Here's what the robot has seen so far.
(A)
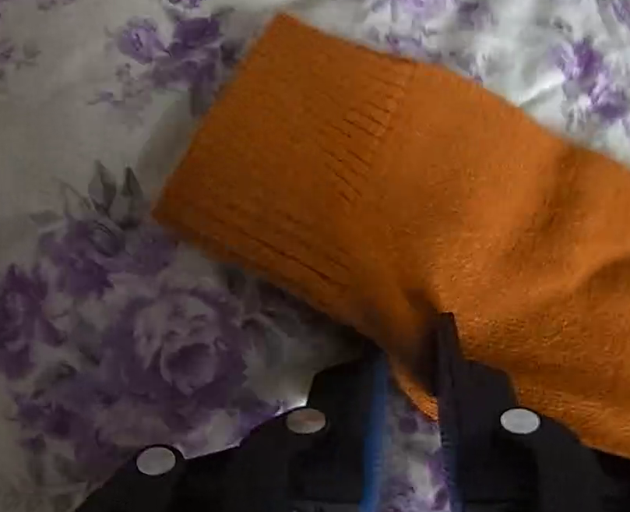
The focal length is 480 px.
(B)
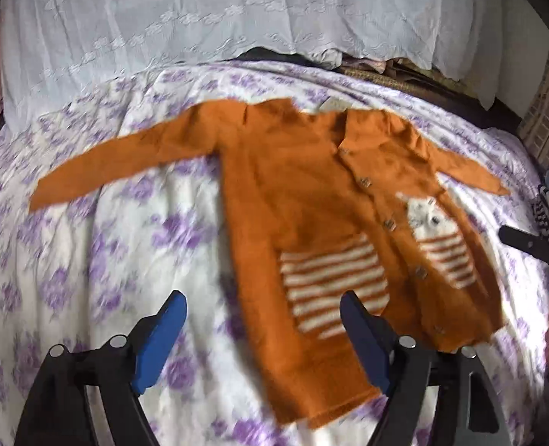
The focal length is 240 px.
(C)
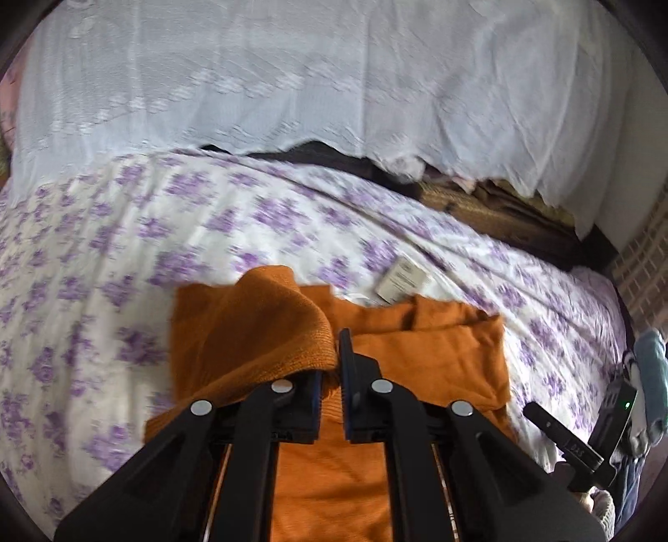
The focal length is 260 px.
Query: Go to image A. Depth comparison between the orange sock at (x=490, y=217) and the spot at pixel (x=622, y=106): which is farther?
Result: spot at pixel (x=622, y=106)
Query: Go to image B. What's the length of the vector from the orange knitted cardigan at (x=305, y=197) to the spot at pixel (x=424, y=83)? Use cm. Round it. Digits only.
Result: 76
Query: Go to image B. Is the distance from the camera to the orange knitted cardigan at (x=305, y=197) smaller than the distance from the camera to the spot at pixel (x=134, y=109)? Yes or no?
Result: yes
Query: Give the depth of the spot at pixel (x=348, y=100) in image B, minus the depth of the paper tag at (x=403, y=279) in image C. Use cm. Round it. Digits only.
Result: 10
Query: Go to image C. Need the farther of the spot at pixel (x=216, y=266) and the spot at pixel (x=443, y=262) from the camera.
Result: spot at pixel (x=443, y=262)
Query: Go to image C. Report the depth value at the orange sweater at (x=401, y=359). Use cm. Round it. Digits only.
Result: 24
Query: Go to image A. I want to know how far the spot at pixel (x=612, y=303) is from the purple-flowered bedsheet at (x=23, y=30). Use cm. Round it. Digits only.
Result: 19
